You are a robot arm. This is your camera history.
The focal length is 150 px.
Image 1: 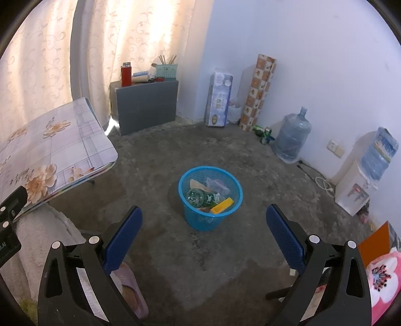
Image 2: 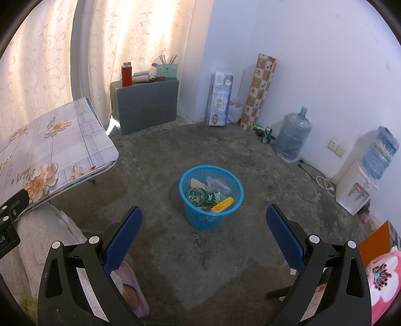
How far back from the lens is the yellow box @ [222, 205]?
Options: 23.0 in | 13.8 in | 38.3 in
23.0 in
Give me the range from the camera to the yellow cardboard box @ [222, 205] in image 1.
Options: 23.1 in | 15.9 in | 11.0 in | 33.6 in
23.1 in
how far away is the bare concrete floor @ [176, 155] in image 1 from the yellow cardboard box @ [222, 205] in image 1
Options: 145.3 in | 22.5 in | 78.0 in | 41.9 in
22.5 in
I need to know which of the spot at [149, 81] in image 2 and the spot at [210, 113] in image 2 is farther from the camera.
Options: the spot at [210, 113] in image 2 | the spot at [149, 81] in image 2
the spot at [210, 113] in image 2
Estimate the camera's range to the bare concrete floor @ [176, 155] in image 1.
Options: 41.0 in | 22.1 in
41.0 in
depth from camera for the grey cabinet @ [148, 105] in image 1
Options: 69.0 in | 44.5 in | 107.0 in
44.5 in
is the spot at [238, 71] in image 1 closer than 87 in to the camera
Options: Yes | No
Yes
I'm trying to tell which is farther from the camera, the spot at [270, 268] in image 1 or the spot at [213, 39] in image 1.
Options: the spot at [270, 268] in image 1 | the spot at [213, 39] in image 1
the spot at [213, 39] in image 1
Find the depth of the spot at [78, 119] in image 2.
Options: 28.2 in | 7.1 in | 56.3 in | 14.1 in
14.1 in
